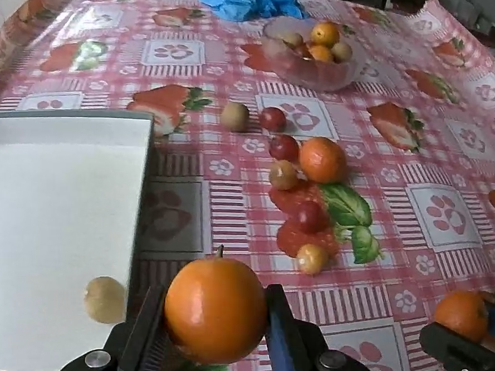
Tell me the move, in the camera's own directions (left/right, up/down, forward/back), that brings the tan round fruit at (106, 296) to where the white tray at (13, 208) is. -> left by 96 millimeters, then up by 48 millimeters, then forward by 53 millimeters
Looking at the tan round fruit at (106, 296), would the smooth orange at (214, 306) have to come closer to the camera or go farther from it to end up there? -> farther
Looking at the picture, would you say the smooth orange at (214, 306) is left or right of the tan round fruit at (106, 296)? -> right
